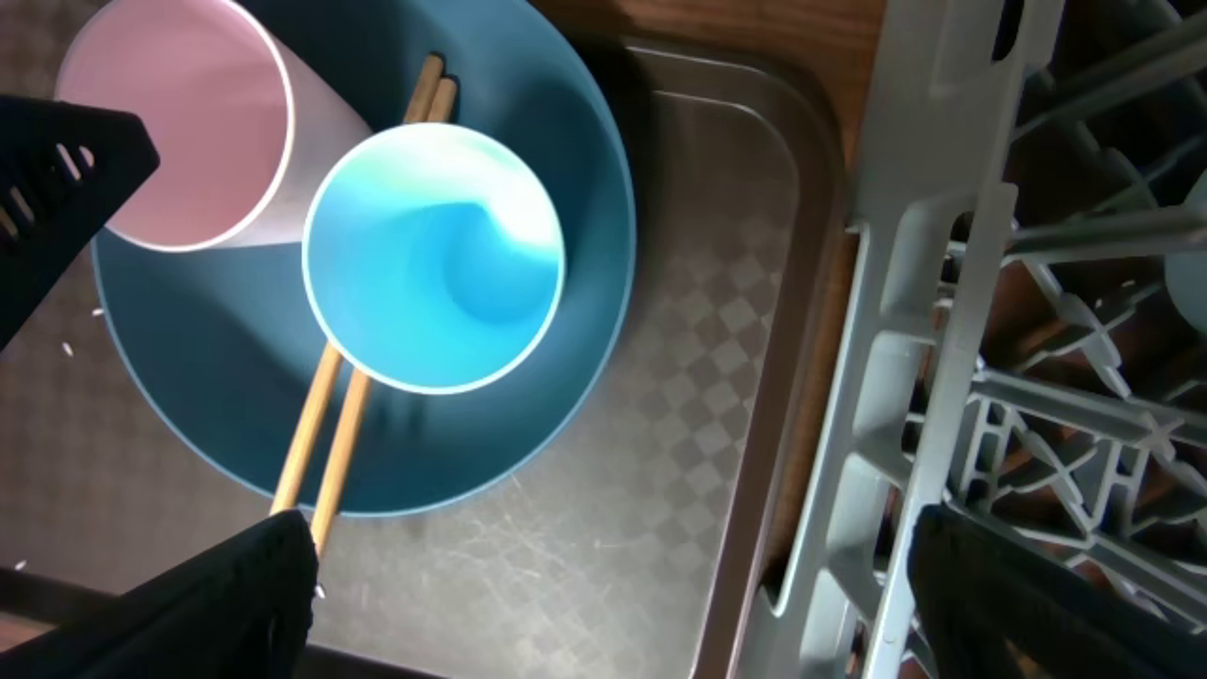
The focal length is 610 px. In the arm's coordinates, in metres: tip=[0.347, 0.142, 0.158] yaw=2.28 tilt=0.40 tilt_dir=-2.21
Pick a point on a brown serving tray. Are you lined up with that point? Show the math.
Brown serving tray: at (579, 574)
Going straight down, the gripper lands at: (635, 403)
Error right in the image: about -0.024 m
Error up in the image: about -0.077 m
Image right, in the arm's axes = (cos(yaw), sin(yaw)) = (cos(2.28), sin(2.28)) = (-0.651, 0.759)
Image up, in the arm's axes = (-sin(yaw), cos(yaw)) = (-0.759, -0.651)
Move = error right * image right + error up * image up = -0.024 * (-0.651, 0.759) + (-0.077) * (-0.759, -0.651) = (0.074, 0.032) m
New position = tip + move = (0.347, 0.142) + (0.074, 0.032) = (0.421, 0.174) m
Length of the move = sqrt(0.074^2 + 0.032^2) = 0.081 m
Lined up (within 0.02 m)? 0.081 >= 0.02, so no
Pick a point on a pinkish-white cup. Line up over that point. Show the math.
Pinkish-white cup: at (178, 63)
Going straight down, the gripper lands at: (635, 403)
Error right in the image: about -0.146 m
Error up in the image: about 0.119 m
Image right, in the arm's axes = (cos(yaw), sin(yaw)) = (cos(2.28), sin(2.28)) = (-0.651, 0.759)
Image up, in the arm's axes = (-sin(yaw), cos(yaw)) = (-0.759, -0.651)
Move = error right * image right + error up * image up = -0.146 * (-0.651, 0.759) + 0.119 * (-0.759, -0.651) = (0.005, -0.188) m
New position = tip + move = (0.347, 0.142) + (0.005, -0.188) = (0.352, -0.046) m
Length of the move = sqrt(0.005^2 + (-0.188)^2) = 0.188 m
Lined up to begin with (within 0.02 m)? 0.188 >= 0.02, so no
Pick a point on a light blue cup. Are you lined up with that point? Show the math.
Light blue cup: at (434, 248)
Going straight down, the gripper lands at: (635, 403)
Error right in the image: about -0.081 m
Error up in the image: about 0.064 m
Image right, in the arm's axes = (cos(yaw), sin(yaw)) = (cos(2.28), sin(2.28)) = (-0.651, 0.759)
Image up, in the arm's axes = (-sin(yaw), cos(yaw)) = (-0.759, -0.651)
Move = error right * image right + error up * image up = -0.081 * (-0.651, 0.759) + 0.064 * (-0.759, -0.651) = (0.004, -0.103) m
New position = tip + move = (0.347, 0.142) + (0.004, -0.103) = (0.351, 0.039) m
Length of the move = sqrt(0.004^2 + (-0.103)^2) = 0.103 m
Lined up (within 0.02 m)? 0.103 >= 0.02, so no
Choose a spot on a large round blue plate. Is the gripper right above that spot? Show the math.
Large round blue plate: at (212, 321)
Going straight down, the gripper lands at: (635, 403)
Error right in the image: about -0.177 m
Error up in the image: about 0.033 m
Image right, in the arm's axes = (cos(yaw), sin(yaw)) = (cos(2.28), sin(2.28)) = (-0.651, 0.759)
Image up, in the arm's axes = (-sin(yaw), cos(yaw)) = (-0.759, -0.651)
Move = error right * image right + error up * image up = -0.177 * (-0.651, 0.759) + 0.033 * (-0.759, -0.651) = (0.090, -0.156) m
New position = tip + move = (0.347, 0.142) + (0.090, -0.156) = (0.437, -0.014) m
Length of the move = sqrt(0.090^2 + (-0.156)^2) = 0.180 m
Lined up (within 0.02 m)? 0.180 >= 0.02, so no
